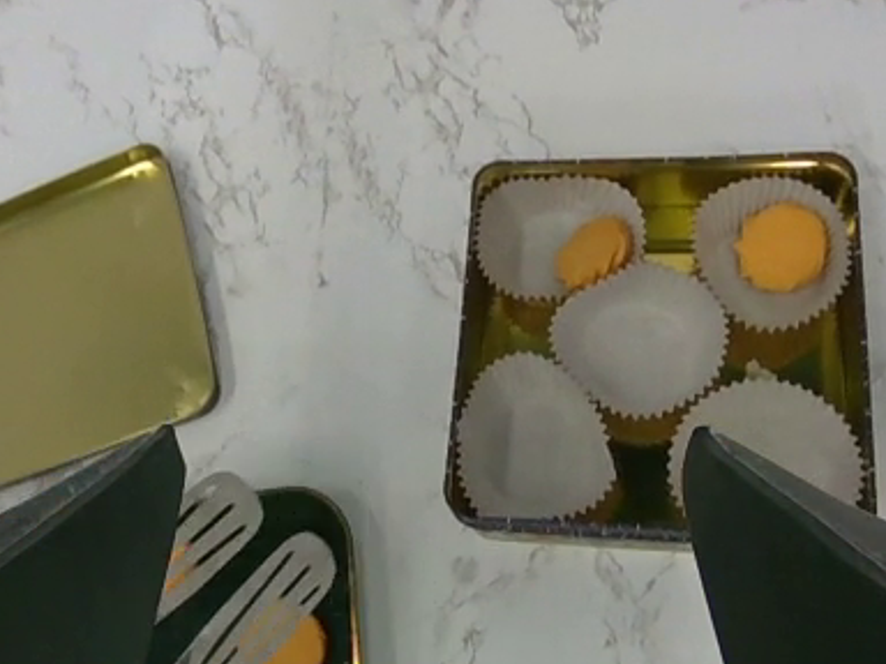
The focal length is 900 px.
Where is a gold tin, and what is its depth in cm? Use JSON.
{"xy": [61, 323], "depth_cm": 51.7}
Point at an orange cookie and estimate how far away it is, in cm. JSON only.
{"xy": [783, 238], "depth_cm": 40.2}
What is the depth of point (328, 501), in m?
0.42
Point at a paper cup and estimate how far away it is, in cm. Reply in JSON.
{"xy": [732, 204], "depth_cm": 41.3}
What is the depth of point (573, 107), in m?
0.49
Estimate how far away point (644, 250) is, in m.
0.43
